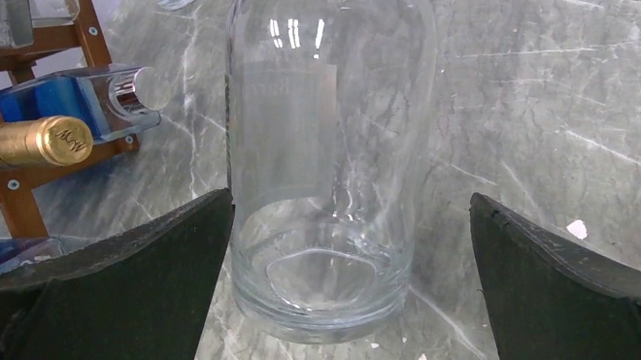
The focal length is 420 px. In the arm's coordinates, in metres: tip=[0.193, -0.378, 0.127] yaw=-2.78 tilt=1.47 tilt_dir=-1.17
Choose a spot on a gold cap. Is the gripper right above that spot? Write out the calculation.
Gold cap: pixel (49, 141)
Where the gripper would land: (373, 224)
Gap right in the image ~ -0.176 m
Gap up in the image ~ 0.061 m
Image right, in the arm's axes = (cos(yaw), sin(yaw)) = (cos(-2.78), sin(-2.78)) = (-0.935, -0.354)
Image up, in the arm's axes = (-sin(yaw), cos(yaw)) = (0.354, -0.935)
Move = gap right * image right + gap up * image up = -0.176 * (-0.935, -0.354) + 0.061 * (0.354, -0.935) = (0.186, 0.005) m
New position = tip + move = (0.193, -0.378) + (0.186, 0.005) = (0.379, -0.373) m
Length of the move = sqrt(0.186**2 + 0.005**2) = 0.186 m
Lined up (within 0.02 m)? 0.186 >= 0.02, so no
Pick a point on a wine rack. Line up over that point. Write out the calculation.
Wine rack: pixel (3, 189)
Where the gripper would land: (373, 224)
Gap right in the image ~ -0.295 m
Gap up in the image ~ 0.075 m
Image right, in the arm's axes = (cos(yaw), sin(yaw)) = (cos(-2.78), sin(-2.78)) = (-0.935, -0.354)
Image up, in the arm's axes = (-sin(yaw), cos(yaw)) = (0.354, -0.935)
Move = gap right * image right + gap up * image up = -0.295 * (-0.935, -0.354) + 0.075 * (0.354, -0.935) = (0.302, 0.034) m
New position = tip + move = (0.193, -0.378) + (0.302, 0.034) = (0.495, -0.344) m
Length of the move = sqrt(0.302**2 + 0.034**2) = 0.304 m
Lined up already (within 0.02 m)? 0.304 >= 0.02, so no
